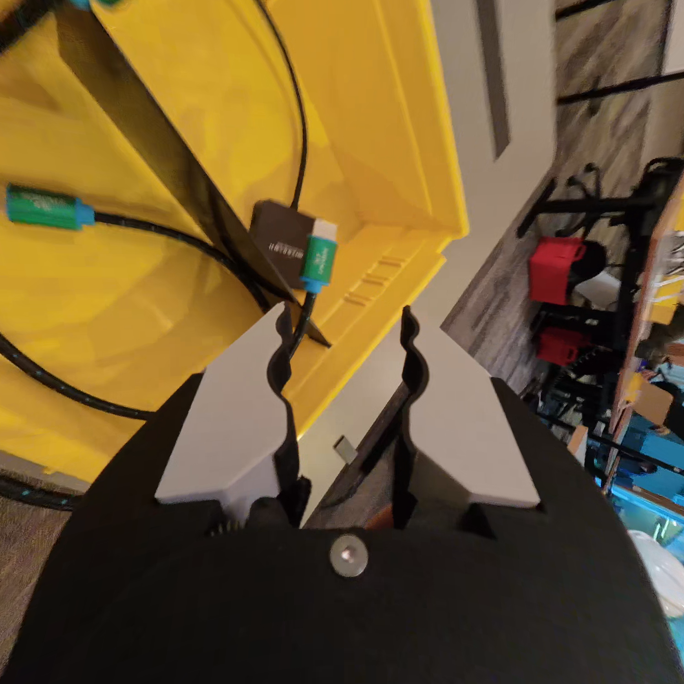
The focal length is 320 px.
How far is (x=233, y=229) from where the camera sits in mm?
174

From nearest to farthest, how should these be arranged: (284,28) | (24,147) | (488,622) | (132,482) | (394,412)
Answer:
(488,622), (132,482), (24,147), (284,28), (394,412)

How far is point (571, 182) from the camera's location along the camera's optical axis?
2.421m

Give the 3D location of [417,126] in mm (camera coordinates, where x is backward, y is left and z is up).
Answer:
(-209, -51, 144)

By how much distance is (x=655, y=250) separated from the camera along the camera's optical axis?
157.1 centimetres

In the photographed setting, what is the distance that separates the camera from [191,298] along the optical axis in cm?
22.6

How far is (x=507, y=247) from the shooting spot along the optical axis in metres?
2.072

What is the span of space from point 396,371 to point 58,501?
0.346 meters

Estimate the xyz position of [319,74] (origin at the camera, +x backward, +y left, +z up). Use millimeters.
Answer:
(-222, 16, 189)

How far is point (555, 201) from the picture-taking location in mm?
2081

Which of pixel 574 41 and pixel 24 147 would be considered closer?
pixel 24 147

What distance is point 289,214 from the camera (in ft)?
0.794

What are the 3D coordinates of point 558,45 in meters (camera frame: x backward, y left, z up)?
(-1.802, -1.258, 1.723)

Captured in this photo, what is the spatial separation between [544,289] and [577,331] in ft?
2.539

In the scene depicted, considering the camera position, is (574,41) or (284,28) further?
(574,41)

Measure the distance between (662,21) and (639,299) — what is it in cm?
316.1

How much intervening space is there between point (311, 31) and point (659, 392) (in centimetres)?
341.1

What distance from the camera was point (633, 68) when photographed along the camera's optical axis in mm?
2699

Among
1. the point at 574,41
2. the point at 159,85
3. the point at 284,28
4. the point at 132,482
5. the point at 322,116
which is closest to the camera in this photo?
the point at 132,482

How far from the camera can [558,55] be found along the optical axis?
184.6 cm

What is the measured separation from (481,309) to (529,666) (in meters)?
2.254

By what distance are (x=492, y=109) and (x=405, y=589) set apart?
525mm

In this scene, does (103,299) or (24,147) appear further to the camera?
(103,299)
